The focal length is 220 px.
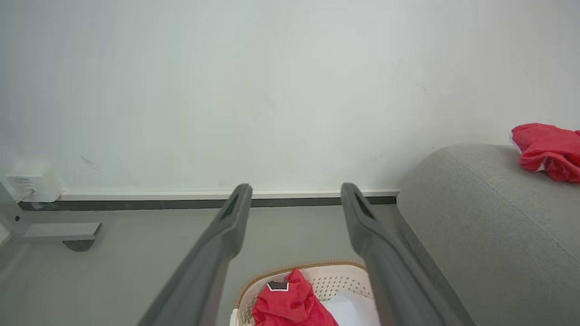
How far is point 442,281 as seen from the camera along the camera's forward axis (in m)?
0.533

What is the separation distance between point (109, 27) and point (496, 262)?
892mm

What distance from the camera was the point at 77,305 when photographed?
1.539 ft

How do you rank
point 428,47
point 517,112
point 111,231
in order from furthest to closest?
point 517,112 → point 111,231 → point 428,47

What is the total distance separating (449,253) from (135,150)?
2.733 feet

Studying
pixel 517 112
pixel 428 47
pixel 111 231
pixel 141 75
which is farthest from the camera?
pixel 517 112

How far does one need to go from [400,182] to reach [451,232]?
331mm

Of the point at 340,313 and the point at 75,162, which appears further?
the point at 75,162

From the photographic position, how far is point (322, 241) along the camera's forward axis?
70.0 centimetres

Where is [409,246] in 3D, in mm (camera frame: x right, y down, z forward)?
(362, 223, 663)

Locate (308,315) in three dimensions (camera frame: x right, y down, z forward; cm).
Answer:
(3.4, 27.5, 41.8)

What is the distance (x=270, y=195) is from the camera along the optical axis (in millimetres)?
745

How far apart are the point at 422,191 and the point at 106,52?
82.3 cm

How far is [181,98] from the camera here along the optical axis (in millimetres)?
531

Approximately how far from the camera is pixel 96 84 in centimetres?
48.3

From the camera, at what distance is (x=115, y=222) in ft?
2.144

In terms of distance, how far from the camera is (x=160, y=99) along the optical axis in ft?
1.722

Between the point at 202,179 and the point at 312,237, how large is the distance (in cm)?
39.1

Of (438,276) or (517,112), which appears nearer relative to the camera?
(438,276)

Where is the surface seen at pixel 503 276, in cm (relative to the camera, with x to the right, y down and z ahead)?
(39.6, 19.5, 39.1)

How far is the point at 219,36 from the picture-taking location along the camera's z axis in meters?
0.467

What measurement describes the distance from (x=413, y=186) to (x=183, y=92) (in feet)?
2.163
